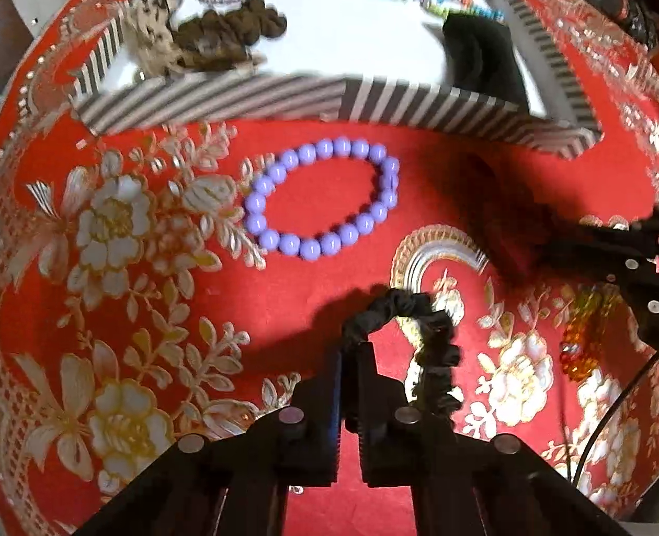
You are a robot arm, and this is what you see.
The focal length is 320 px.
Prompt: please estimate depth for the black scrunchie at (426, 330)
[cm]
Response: 14.2 centimetres.

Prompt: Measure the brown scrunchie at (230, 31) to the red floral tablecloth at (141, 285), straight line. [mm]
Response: 160 millimetres.

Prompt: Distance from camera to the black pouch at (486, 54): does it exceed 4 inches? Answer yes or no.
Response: Yes.

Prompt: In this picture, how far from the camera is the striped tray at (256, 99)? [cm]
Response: 13.8 centimetres.

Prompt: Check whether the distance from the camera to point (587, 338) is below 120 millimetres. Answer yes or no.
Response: No.

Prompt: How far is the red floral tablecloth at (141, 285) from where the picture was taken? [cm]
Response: 13.1 centimetres.

